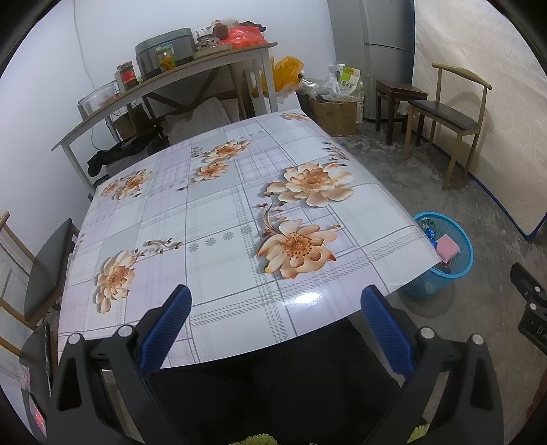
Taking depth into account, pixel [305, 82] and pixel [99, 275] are 193.9 centimeters apart.
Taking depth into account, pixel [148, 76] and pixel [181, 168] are 60.7 centimeters apart.
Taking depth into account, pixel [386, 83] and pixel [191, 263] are 160.6 centimeters apart.
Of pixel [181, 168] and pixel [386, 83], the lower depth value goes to pixel [181, 168].
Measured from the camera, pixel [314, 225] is 25.8 centimeters away.
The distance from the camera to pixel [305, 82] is 150.3 centimeters.
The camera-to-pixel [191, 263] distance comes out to 24.9 centimeters.
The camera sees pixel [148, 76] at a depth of 58.2 centimeters.
